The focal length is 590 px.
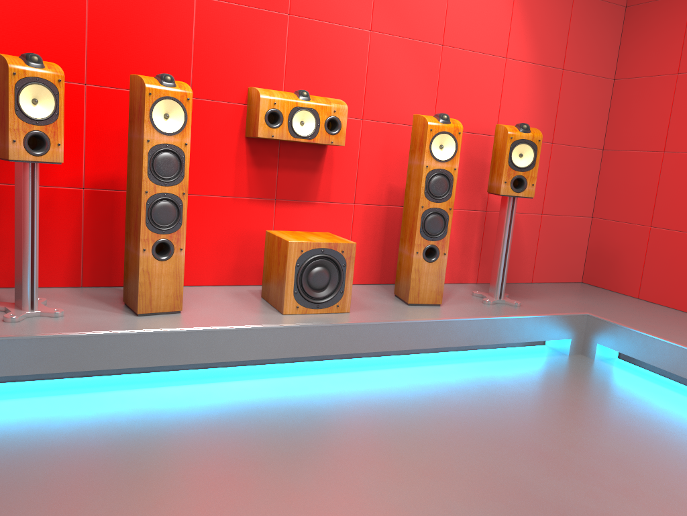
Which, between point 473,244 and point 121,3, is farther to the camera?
point 473,244

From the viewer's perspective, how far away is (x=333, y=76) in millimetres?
3385

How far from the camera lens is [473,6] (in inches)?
145

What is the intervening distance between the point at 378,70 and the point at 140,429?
2386mm

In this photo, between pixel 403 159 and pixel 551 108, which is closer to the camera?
pixel 403 159

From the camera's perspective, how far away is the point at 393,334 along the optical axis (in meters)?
2.94

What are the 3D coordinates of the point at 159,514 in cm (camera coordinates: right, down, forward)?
(-51, 71, 165)

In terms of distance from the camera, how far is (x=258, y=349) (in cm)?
265

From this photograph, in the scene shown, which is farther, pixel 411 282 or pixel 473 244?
pixel 473 244

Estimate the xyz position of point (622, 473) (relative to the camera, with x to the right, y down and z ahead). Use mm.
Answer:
(999, 770, 2132)

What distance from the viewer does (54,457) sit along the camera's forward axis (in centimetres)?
189

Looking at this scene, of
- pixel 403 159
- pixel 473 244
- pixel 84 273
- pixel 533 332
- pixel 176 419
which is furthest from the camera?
pixel 473 244

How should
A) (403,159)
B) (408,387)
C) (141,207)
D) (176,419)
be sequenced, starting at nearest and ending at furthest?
1. (176,419)
2. (141,207)
3. (408,387)
4. (403,159)

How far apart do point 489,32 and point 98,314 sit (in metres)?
2.86

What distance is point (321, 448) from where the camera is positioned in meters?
2.11

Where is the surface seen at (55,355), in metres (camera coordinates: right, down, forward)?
(-1.11, 0.38, 2.29)

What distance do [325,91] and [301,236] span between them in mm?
938

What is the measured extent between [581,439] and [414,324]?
933 millimetres

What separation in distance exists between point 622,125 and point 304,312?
2.82 metres

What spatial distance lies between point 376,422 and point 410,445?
20cm

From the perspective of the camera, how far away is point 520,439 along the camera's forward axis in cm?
232

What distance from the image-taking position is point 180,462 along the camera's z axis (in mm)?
1927

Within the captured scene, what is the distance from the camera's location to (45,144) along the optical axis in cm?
237
